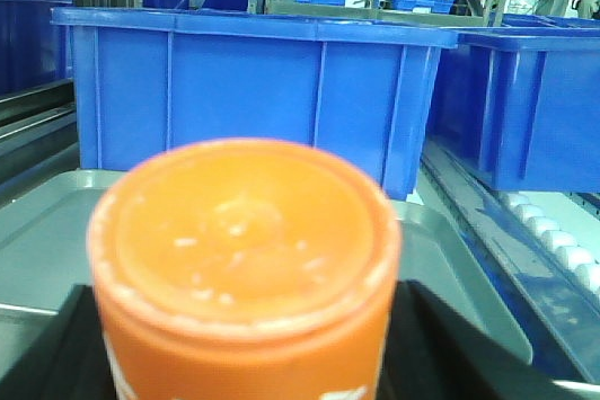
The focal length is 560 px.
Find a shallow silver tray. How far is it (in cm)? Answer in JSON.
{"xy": [14, 243], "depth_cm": 41.6}
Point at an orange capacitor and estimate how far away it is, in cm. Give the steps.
Location: (246, 299)
Edge pixels: (95, 297), (393, 297)
Span in the image = 393 - 95 = 298 px
True span ~ 4.1 cm
Distance from the camera = focal length * true span / span in the image = 560 * 4.1 / 298 = 7.7 cm
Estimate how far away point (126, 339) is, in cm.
7.2
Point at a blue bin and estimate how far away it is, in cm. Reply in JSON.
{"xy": [250, 95], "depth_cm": 51.4}
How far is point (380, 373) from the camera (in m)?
0.088
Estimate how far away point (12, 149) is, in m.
0.610
